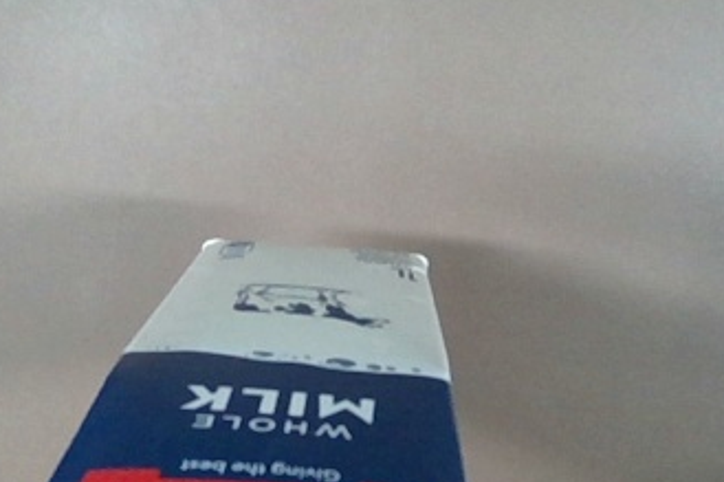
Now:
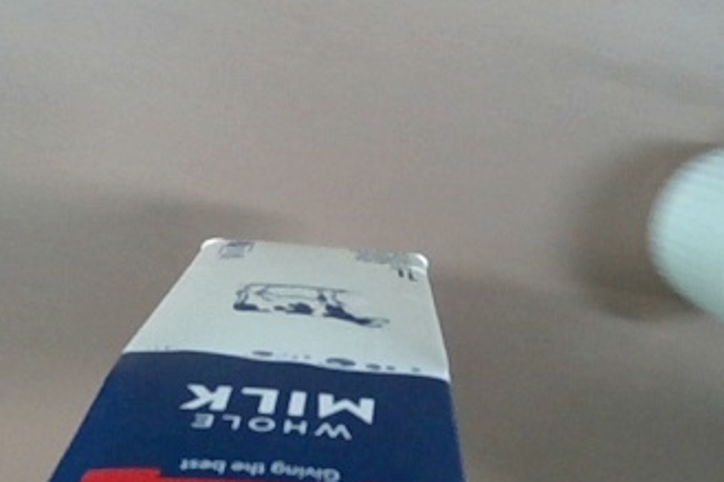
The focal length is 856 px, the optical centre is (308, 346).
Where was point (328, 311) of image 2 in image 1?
moved
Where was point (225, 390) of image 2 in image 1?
moved
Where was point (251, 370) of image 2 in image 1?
moved
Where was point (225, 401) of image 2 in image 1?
moved
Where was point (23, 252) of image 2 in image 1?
out of view
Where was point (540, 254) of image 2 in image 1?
out of view
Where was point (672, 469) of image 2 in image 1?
out of view
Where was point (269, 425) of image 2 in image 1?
moved
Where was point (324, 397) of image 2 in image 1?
moved
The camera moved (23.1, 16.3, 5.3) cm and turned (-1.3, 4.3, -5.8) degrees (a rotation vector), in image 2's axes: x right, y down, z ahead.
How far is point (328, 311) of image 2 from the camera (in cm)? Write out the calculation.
In image 1: it moved, so can't triangulate
Depth ≈ 20.6 cm
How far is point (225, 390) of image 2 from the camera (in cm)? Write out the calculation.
In image 1: it moved, so can't triangulate
Depth ≈ 16.5 cm
